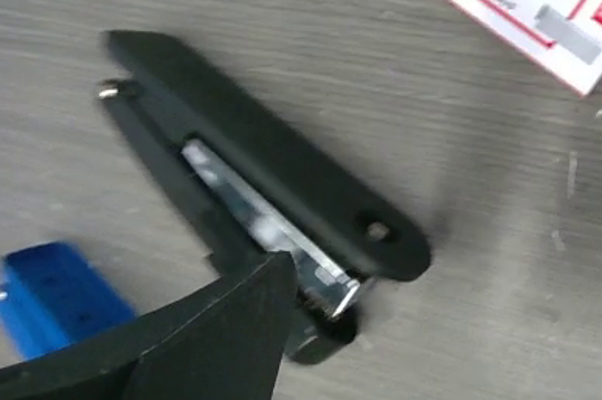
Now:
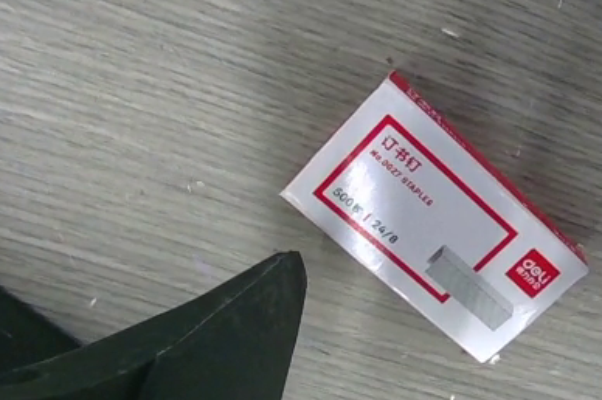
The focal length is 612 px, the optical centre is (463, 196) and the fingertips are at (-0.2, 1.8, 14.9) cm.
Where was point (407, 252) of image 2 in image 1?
[522, 15]
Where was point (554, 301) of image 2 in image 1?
out of view
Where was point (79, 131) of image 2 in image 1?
out of view
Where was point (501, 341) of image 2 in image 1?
[597, 73]
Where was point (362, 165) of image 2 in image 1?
out of view
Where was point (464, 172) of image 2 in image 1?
out of view
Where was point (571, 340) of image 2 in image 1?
out of view
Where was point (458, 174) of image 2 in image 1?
out of view
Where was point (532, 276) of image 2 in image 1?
out of view
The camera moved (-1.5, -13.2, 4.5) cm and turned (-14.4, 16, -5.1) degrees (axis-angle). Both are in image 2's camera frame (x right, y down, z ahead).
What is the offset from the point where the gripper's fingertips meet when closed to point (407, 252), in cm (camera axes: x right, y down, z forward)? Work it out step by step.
Match in image 1: (522, 15)
Lens distortion: small
With the camera's turn undone = (522, 15) rotated by (14.4, -16, 5.1) degrees = (371, -174)
Parallax in y = -174 - 252 = -426 px
Pixels from centre = -174 - 196 = -370 px
Depth = (focal length × move down - pixels from centre × move ahead) / parallax = (612 × (-13.2) - (-370) × 4.5) / (-426) = (-8078.4 - (-1665)) / (-426) = -6413.4 / (-426) = 15.1 cm
Right of the camera = (x - centre x) × depth / focal length = (407 - 463) × 15.1 / 612 = -1.4 cm
Down from the camera = (y - centre y) × depth / focal length = (252 - 196) × 15.1 / 612 = 1.4 cm
From the fingertips = (right, down, depth) - fingertips = (-1.4, 1.4, 15.1) - (-0.2, 1.8, 14.9) = (-1.2, -0.4, 0.2) cm
Would the fingertips close on that exact spot? yes
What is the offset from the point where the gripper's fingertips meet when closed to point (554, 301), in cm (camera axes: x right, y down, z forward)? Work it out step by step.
Match in image 1: out of view, so can't triangulate
Estimated depth ≈ 15.5 cm
Right of the camera = (x - centre x) × depth / focal length = (554 - 463) × 15.5 / 612 = 2.3 cm
Down from the camera = (y - centre y) × depth / focal length = (301 - 196) × 15.5 / 612 = 2.7 cm
From the fingertips = (right, down, depth) - fingertips = (2.3, 2.7, 15.5) - (-0.2, 1.8, 14.9) = (2.5, 0.9, 0.6) cm
Would the fingertips close on that exact spot? maybe
